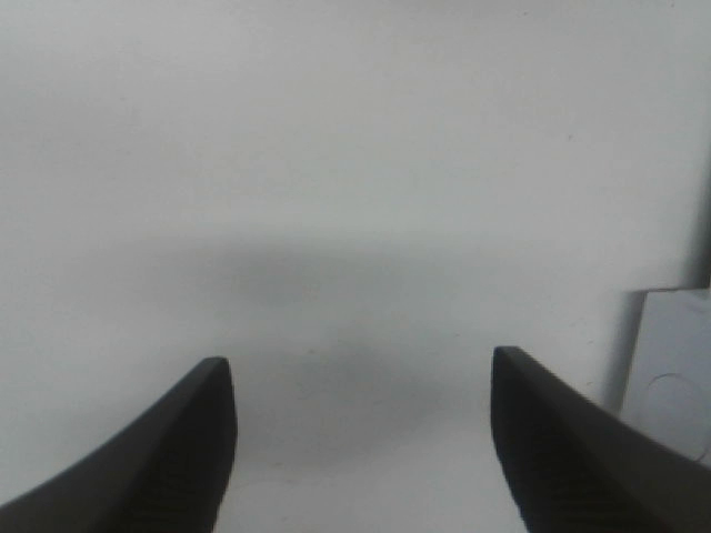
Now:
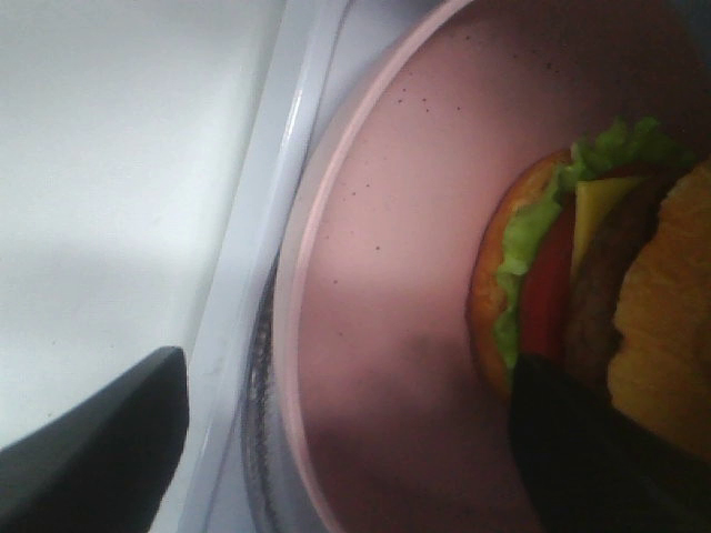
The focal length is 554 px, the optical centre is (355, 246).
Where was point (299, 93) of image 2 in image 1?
out of view
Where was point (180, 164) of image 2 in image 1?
out of view
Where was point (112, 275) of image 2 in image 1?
out of view
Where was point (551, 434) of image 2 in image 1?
on the gripper
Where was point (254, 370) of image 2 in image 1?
out of view
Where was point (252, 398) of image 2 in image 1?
out of view
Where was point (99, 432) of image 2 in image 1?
on the gripper
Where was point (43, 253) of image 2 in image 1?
out of view
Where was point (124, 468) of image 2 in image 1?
on the gripper
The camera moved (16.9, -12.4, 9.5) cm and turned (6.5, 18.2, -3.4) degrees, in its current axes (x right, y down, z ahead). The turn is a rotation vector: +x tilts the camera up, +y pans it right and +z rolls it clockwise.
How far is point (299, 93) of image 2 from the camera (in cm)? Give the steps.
Same point in image 1: out of view, so can't triangulate
Depth ≈ 16.8 cm
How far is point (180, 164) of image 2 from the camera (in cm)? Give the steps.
Same point in image 1: out of view, so can't triangulate
Depth ≈ 19.8 cm
